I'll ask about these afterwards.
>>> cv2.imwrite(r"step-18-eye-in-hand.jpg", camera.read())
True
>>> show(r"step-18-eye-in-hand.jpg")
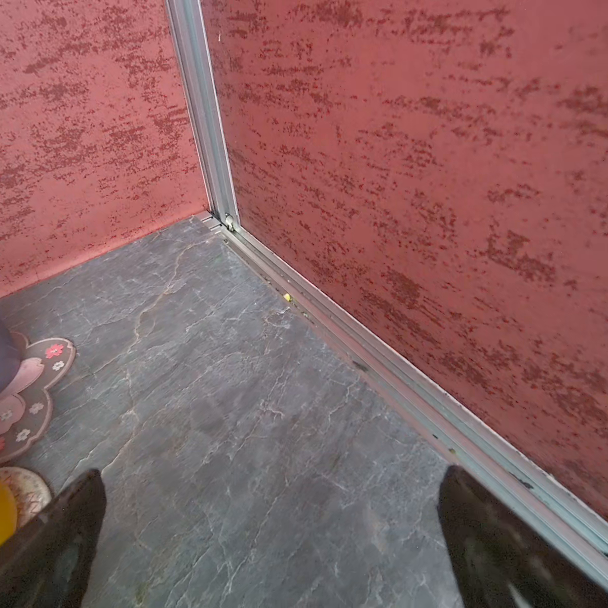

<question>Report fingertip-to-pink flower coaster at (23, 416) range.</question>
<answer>290 mm.</answer>
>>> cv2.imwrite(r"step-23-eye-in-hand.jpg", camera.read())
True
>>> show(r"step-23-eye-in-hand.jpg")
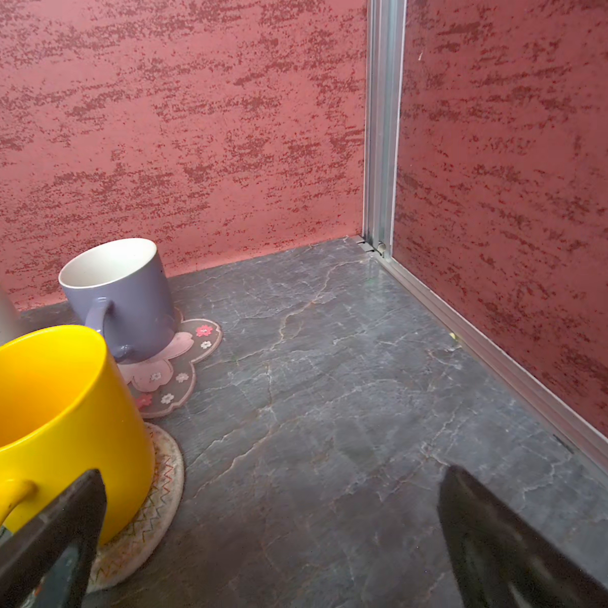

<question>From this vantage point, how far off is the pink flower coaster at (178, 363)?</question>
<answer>320 mm.</answer>
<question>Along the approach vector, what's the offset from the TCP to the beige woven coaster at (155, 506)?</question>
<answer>73 mm.</answer>
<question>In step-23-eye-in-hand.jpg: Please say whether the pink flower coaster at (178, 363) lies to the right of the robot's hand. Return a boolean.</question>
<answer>False</answer>
